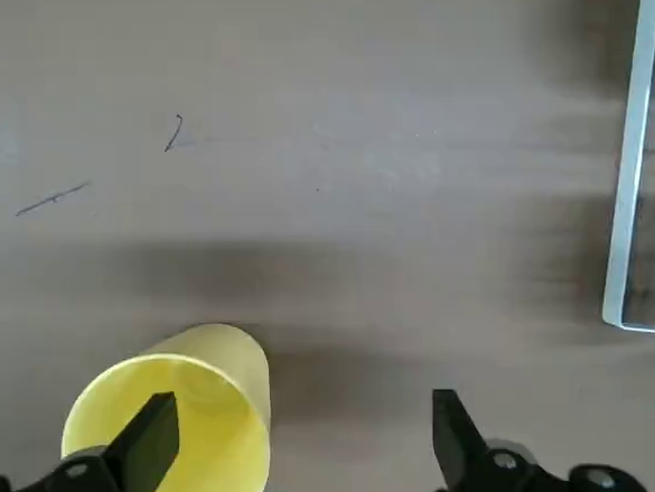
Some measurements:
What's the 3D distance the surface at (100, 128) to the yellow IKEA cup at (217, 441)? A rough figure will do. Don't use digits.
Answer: One hundred seventy-three millimetres
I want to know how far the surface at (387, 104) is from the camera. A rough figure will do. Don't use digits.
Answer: Two hundred twenty-nine millimetres
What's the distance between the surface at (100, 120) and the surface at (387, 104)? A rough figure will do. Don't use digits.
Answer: One hundred fifty-three millimetres
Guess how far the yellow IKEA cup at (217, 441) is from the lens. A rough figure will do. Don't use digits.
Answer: Two hundred sixteen millimetres
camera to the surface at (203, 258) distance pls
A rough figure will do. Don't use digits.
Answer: Two hundred thirty-seven millimetres
